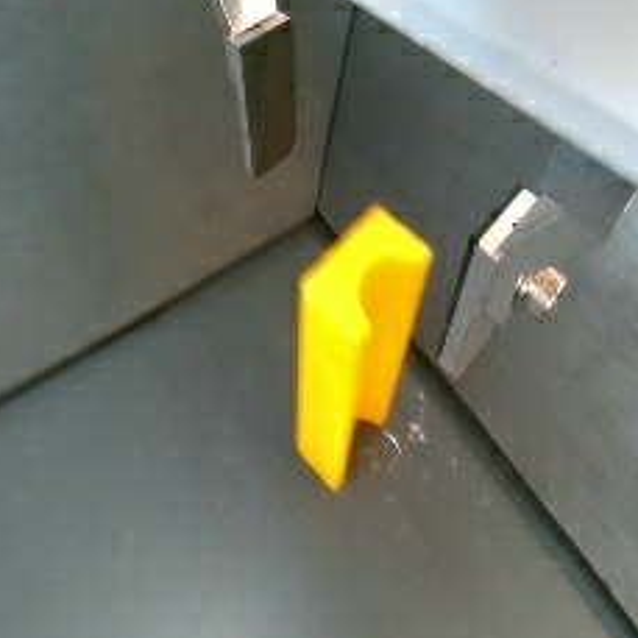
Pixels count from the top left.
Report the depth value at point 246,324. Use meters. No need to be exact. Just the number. 0.27
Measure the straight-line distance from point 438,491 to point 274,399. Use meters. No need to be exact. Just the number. 0.10
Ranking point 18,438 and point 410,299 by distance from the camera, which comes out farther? point 18,438
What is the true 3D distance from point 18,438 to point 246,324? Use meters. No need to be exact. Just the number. 0.13
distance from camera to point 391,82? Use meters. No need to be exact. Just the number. 0.29
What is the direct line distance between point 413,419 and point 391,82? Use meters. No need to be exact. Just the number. 0.17
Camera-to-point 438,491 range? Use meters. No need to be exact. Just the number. 0.23
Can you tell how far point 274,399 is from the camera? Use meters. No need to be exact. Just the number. 0.25
